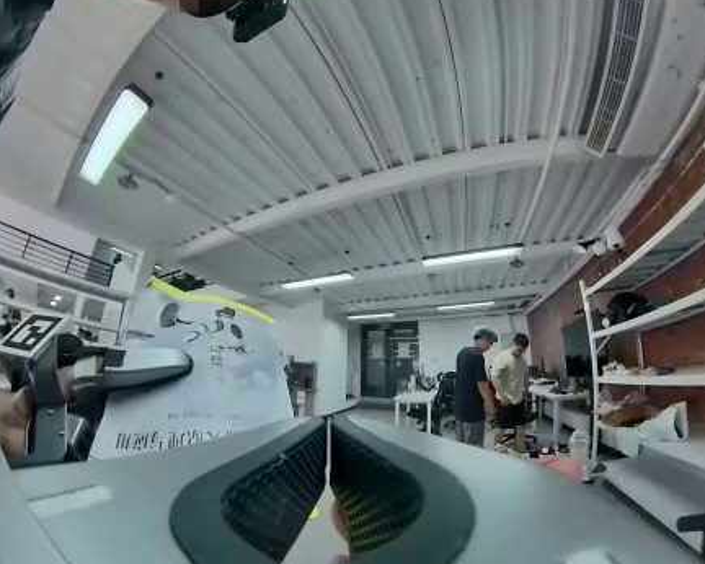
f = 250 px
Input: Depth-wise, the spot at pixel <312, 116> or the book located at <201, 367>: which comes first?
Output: the book located at <201, 367>
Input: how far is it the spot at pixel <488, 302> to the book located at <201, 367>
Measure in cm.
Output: about 555.5 centimetres
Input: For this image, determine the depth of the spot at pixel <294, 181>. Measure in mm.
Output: about 2272 millimetres
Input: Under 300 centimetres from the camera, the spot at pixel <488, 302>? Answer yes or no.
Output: no
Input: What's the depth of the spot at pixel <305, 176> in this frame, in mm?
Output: about 2218 millimetres
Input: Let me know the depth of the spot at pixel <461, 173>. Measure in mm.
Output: about 1865 millimetres
